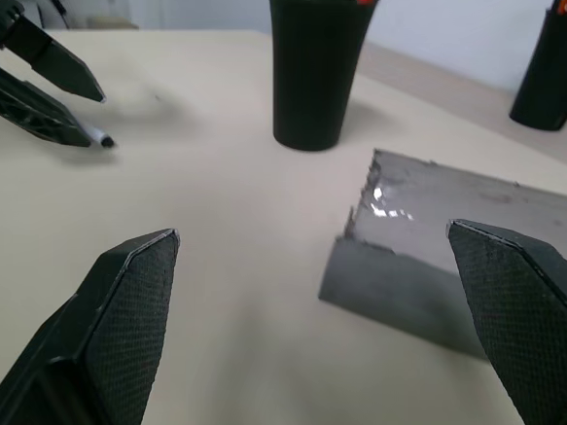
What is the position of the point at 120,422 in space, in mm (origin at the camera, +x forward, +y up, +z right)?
(63, -36, -28)

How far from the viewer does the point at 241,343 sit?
0.161 meters

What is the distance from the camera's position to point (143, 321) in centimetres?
7.4

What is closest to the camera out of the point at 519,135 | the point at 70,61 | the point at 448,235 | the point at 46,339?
the point at 46,339

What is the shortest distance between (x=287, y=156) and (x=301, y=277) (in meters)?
0.144

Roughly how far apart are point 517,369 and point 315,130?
0.263 meters

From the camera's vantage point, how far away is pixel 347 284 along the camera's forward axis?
0.177m

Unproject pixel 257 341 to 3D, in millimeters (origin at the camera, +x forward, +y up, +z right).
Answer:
(163, -56, -11)

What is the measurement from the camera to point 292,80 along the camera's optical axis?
28.9 centimetres

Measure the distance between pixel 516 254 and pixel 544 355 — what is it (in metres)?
0.019

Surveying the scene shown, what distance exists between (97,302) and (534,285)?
77 millimetres

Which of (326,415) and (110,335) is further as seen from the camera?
(326,415)

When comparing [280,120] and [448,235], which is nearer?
[448,235]

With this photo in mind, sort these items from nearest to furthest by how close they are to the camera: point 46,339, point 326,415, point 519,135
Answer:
point 46,339
point 326,415
point 519,135

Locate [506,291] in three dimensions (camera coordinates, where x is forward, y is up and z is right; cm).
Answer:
(7.7, -1.6, 4.5)

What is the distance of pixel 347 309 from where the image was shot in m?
0.183

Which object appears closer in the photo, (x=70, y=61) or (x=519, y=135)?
(x=70, y=61)

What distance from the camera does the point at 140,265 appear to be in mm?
76

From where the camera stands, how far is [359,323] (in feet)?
0.583

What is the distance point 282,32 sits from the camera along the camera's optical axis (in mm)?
269

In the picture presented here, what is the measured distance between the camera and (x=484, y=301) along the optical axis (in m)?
0.085
